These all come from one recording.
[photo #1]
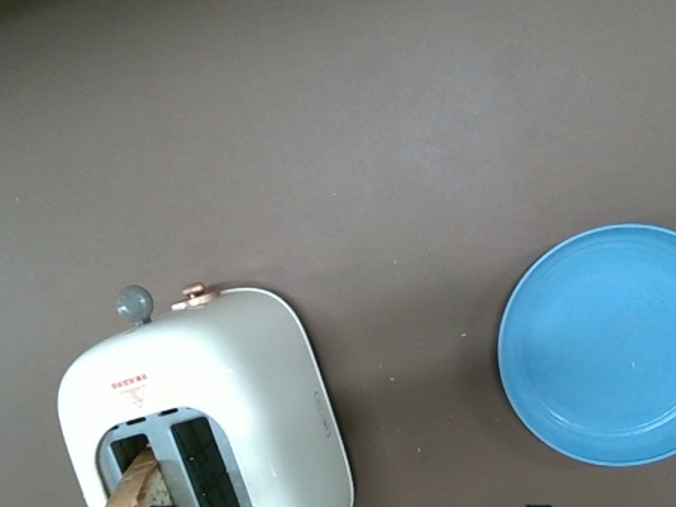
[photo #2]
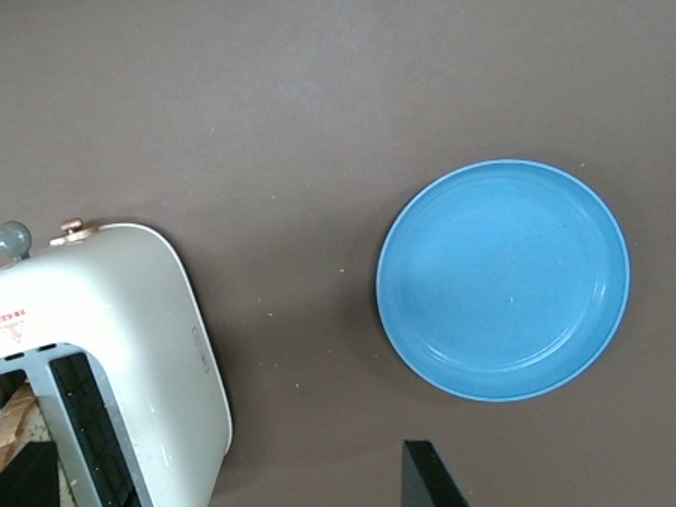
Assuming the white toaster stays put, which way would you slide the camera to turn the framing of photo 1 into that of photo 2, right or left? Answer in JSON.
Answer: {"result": "right"}
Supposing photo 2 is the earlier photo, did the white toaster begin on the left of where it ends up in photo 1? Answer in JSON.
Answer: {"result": "yes"}
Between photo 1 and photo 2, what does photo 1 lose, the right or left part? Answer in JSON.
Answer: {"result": "right"}
